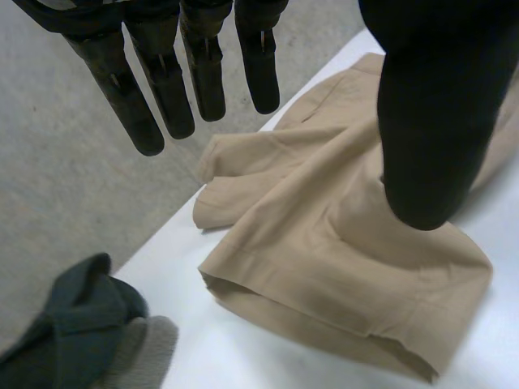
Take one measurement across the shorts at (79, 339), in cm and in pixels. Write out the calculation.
Physical size ≈ 8.3 cm
Edge pixels: (41, 312), (113, 364)
Size in the image = √((113 - 41)² + (364 - 312)²) = 89 px
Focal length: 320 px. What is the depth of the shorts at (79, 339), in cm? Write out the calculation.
Distance from the camera = focal length · physical size / size in the image = 320 · 8.3 / 89 = 29.8 cm
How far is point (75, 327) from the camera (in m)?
0.28
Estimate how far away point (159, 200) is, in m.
0.69
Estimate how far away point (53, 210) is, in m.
0.59
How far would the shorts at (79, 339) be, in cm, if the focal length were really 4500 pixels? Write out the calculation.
Distance from the camera = focal length · physical size / size in the image = 4500 · 8.3 / 89 = 419.7 cm
